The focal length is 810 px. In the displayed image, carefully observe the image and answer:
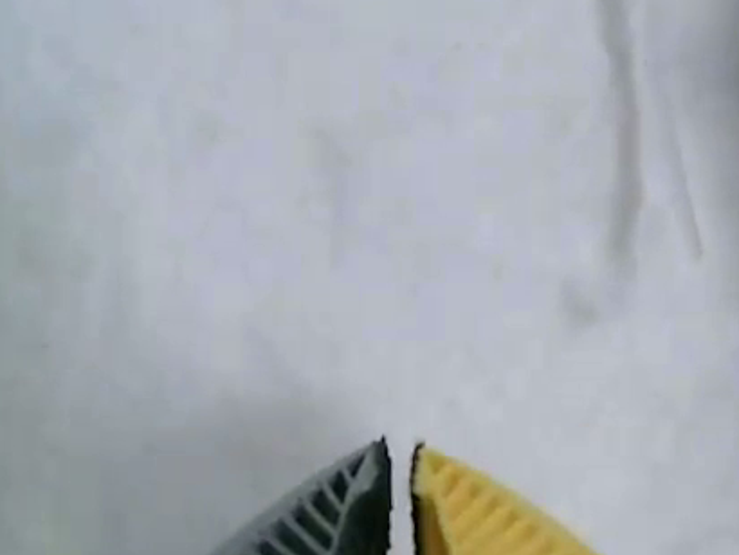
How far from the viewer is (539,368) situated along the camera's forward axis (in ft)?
0.512

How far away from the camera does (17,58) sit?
0.632ft

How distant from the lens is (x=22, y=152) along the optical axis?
0.185 meters

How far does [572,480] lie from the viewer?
0.489ft

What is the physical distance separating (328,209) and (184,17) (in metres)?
0.057

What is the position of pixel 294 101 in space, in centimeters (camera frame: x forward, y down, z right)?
(18.1, -3.8, -1.6)

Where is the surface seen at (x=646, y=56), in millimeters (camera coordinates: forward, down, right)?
(172, -47, 59)

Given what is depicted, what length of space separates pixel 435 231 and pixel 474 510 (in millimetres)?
70

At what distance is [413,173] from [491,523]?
0.276ft

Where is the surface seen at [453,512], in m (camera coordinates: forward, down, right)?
(0.112, 0.033, 0.012)

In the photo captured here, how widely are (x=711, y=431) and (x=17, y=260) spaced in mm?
145

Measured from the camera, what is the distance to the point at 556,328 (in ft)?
0.518

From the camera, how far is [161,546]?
158 mm

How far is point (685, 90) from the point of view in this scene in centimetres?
16.9

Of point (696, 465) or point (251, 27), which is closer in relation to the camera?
point (696, 465)

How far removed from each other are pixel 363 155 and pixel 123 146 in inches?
2.04

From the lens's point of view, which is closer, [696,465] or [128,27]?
[696,465]

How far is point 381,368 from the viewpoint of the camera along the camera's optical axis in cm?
16.2

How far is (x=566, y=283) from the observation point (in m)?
0.160

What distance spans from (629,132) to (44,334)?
0.128 m
